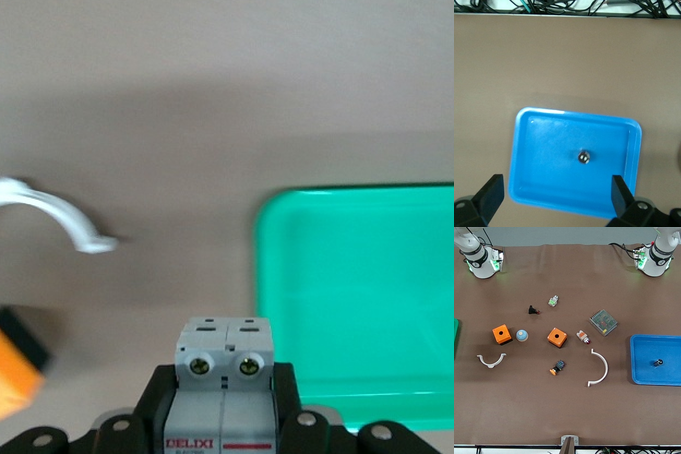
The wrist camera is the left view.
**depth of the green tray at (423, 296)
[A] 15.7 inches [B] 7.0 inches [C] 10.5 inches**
[A]

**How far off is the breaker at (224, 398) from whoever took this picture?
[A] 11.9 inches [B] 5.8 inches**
[B]

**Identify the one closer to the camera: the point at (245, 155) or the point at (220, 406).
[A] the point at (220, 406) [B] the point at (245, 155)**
[A]

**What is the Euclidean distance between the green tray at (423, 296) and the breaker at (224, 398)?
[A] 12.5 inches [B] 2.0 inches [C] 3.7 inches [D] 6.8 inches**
[A]

